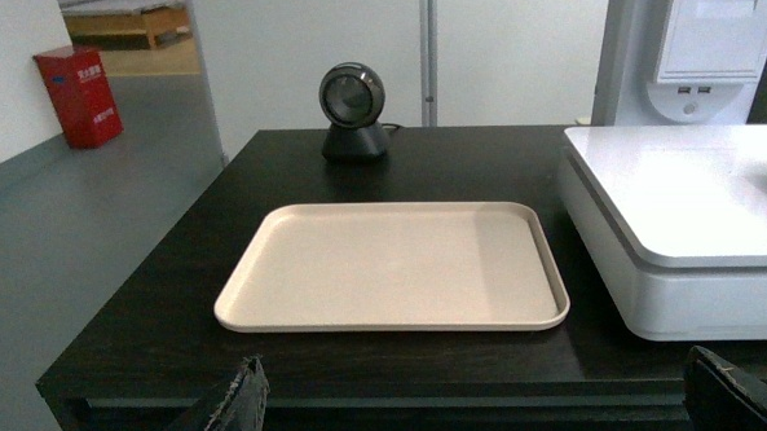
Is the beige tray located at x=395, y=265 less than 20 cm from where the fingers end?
no
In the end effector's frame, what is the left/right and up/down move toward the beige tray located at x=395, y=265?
left 3.7 cm, down 20.4 cm
